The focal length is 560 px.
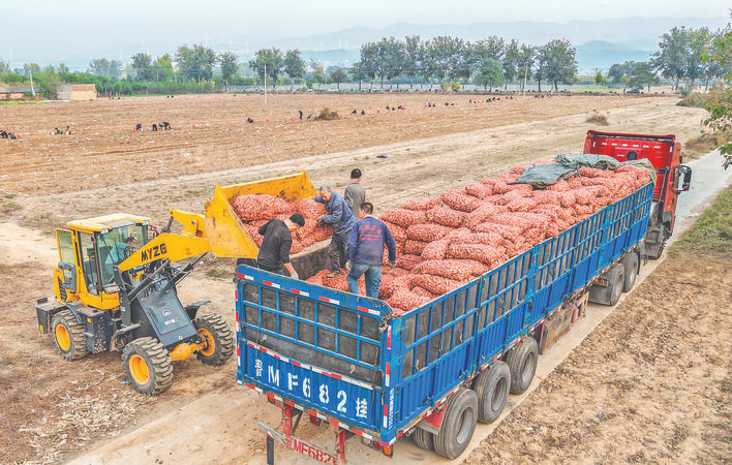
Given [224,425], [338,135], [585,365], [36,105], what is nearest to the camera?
[224,425]

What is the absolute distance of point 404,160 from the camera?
31.4 meters

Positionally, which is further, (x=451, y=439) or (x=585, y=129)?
(x=585, y=129)

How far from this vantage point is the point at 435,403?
6418mm

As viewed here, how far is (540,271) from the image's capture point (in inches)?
337

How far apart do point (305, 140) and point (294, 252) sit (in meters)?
29.4

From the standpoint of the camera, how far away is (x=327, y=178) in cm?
2620

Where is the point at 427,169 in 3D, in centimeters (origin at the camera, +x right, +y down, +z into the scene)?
(314, -320, 2883)

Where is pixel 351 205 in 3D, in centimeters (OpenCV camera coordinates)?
(-30, -54, 1115)

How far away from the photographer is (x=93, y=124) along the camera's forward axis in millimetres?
44906

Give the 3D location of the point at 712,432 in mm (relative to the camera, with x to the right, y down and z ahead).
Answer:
(4929, 2843, 8016)

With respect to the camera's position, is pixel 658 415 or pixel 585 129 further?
pixel 585 129

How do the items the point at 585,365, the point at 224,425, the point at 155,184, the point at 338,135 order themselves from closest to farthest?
1. the point at 224,425
2. the point at 585,365
3. the point at 155,184
4. the point at 338,135

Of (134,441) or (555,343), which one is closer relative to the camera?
(134,441)

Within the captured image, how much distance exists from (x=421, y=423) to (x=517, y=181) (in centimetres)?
679

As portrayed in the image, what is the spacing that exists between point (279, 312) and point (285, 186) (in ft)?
15.1

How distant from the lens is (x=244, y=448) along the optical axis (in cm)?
743

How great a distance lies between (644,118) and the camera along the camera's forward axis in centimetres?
5572

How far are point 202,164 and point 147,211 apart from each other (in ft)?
30.9

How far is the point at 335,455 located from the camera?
646cm

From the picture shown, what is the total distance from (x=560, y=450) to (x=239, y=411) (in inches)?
179

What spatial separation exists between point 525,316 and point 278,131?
3519cm

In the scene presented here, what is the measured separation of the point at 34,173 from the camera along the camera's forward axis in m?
26.0
